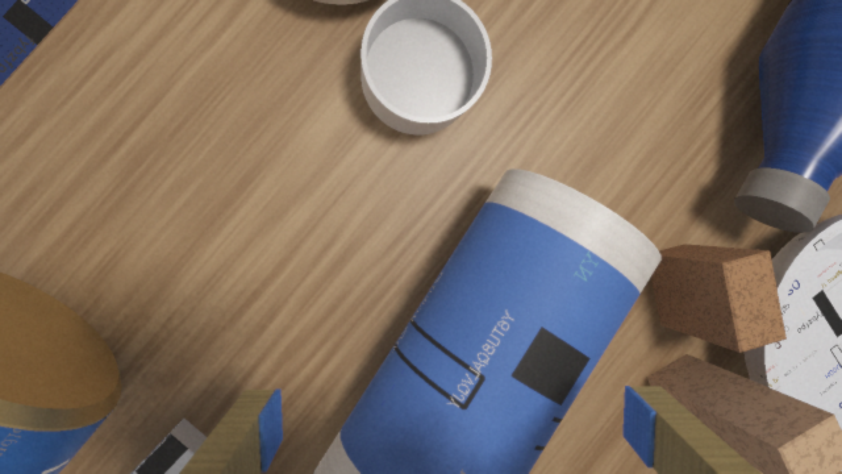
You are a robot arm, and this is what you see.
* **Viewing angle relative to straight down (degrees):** 7 degrees
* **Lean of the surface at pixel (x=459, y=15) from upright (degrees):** 1 degree
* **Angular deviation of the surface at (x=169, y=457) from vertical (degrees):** 90 degrees
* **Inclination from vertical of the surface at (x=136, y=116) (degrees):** 90 degrees
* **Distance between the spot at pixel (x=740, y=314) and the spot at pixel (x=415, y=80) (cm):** 15.7 centimetres
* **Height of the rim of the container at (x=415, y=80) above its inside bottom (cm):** 2.4 centimetres
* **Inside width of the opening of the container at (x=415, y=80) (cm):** 4.7 centimetres
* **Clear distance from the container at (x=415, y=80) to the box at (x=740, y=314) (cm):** 10.8 centimetres
